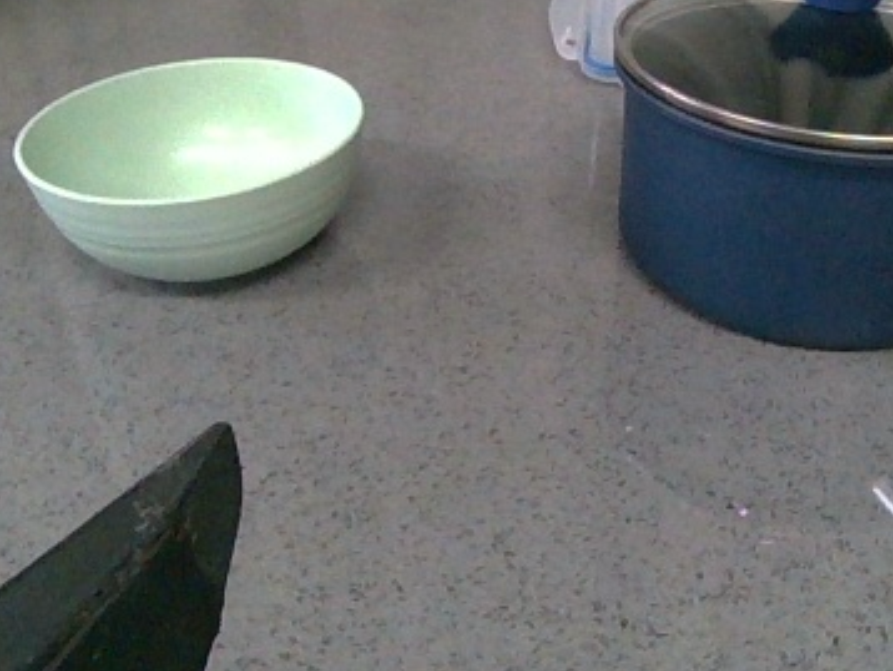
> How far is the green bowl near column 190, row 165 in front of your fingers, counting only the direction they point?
33.3 centimeters.
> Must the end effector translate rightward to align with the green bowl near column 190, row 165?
Nope.
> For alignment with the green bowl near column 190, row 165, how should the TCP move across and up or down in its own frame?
Left by 17.3 centimeters / down by 13.3 centimeters.
